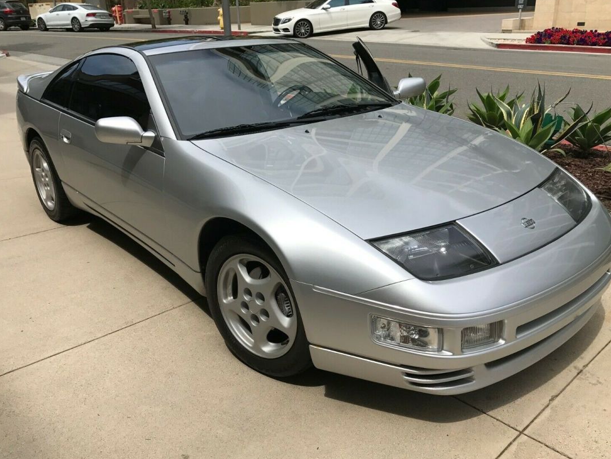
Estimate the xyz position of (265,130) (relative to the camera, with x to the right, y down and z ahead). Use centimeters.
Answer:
(-23, -56, 348)

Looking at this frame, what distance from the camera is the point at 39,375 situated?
3164mm

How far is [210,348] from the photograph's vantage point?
3.36m

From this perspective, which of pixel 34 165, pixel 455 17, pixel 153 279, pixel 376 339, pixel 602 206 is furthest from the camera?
pixel 455 17

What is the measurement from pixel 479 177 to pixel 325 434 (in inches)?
55.6

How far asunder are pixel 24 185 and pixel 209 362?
164 inches

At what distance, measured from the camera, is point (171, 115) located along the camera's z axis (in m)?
3.47

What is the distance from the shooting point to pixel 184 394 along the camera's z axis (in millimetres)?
2981

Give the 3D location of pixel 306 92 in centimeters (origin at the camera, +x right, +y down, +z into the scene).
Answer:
(0, -86, 390)

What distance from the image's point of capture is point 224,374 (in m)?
3.12

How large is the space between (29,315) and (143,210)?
0.97 m

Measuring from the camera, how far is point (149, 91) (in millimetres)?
3585

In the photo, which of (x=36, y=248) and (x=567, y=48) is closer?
(x=36, y=248)

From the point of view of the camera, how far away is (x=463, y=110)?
345 inches

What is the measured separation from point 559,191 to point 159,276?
8.47 ft

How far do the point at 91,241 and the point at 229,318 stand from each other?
85.8 inches

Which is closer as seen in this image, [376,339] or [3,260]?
[376,339]

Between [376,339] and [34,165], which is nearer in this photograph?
[376,339]

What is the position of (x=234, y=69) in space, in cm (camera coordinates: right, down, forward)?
(-44, -99, 384)

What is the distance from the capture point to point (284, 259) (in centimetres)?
263

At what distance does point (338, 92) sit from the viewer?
4.06 m

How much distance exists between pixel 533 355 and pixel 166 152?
2115 millimetres

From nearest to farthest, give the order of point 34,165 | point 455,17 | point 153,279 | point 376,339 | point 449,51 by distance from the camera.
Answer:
point 376,339
point 153,279
point 34,165
point 449,51
point 455,17
